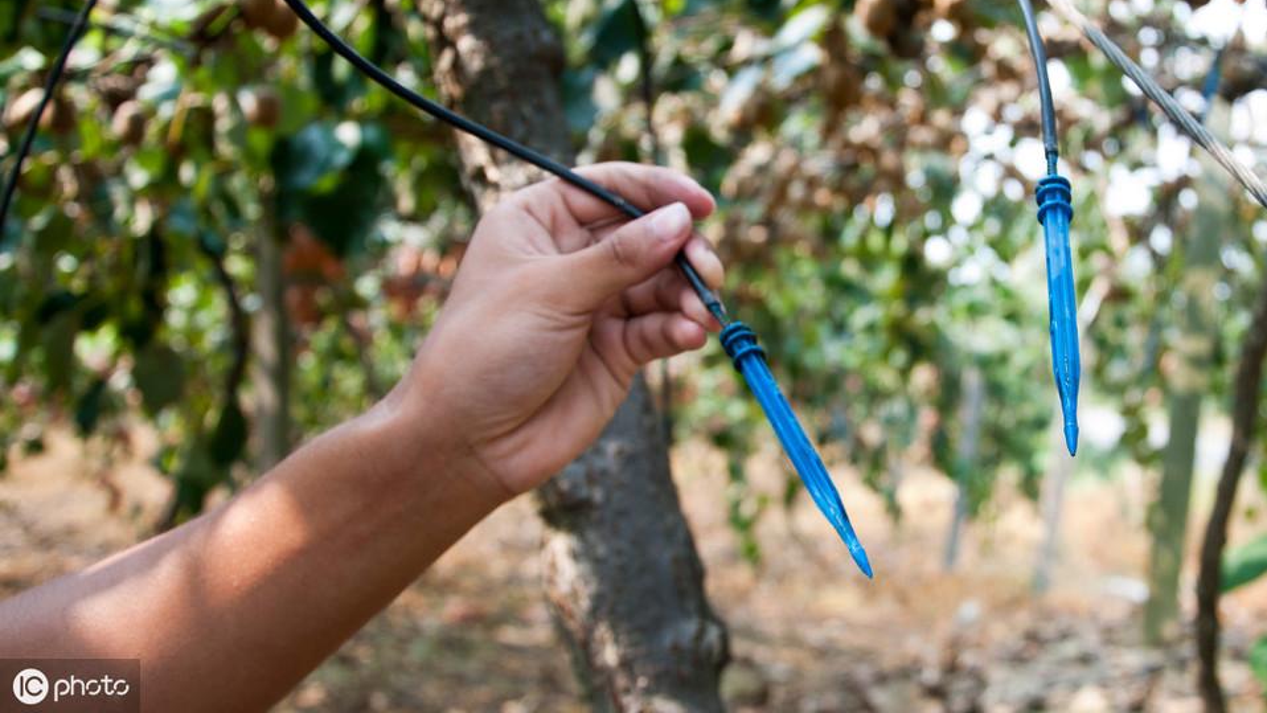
From where this photo was taken, how far away is the blue plastic stake at (x=1062, y=298) in m?

From where the picture was taken, the blue plastic stake at (x=1062, y=298) is about 1.00 m away.

From where this photo was taken, how far away is pixel (x=312, y=564) in m?

From where the picture was taken, pixel (x=312, y=564) is about 1.21 m away.

From where this photo was taken, how far away is pixel (x=282, y=556) in m?

From where the picture was taken, pixel (x=282, y=556) is about 1.20 m away.

From where this photo was taken, how far away is pixel (x=661, y=334) in m?

From where the picture was taken, pixel (x=661, y=334) is about 1.32 m away.

From where this photo was taken, how far away is pixel (x=525, y=419) in m?

From where the picture was taken, pixel (x=525, y=419) is about 1.28 m away.

need distance pixel (x=282, y=556) to the blue plastic stake at (x=1062, y=298)
Report lengths in m.

Pixel (x=282, y=556) and the blue plastic stake at (x=1062, y=298) are 0.51 m apart.

